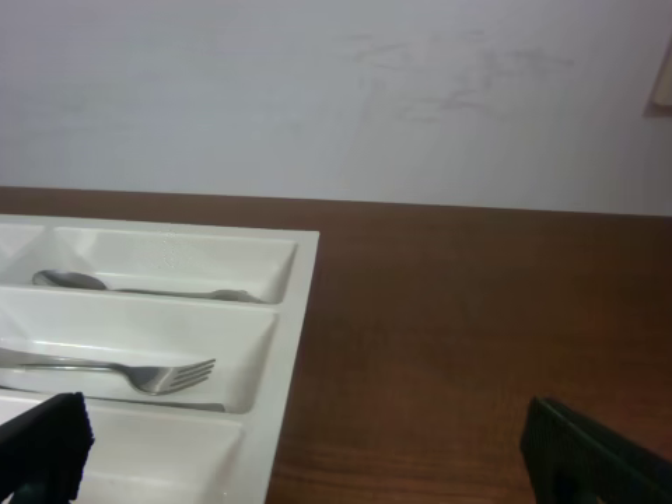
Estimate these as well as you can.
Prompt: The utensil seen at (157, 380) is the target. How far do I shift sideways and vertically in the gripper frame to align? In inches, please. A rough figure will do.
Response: Move the gripper 4 inches to the left and 6 inches down.

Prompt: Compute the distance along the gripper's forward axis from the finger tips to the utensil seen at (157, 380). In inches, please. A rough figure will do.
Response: 7 inches along the approach axis.

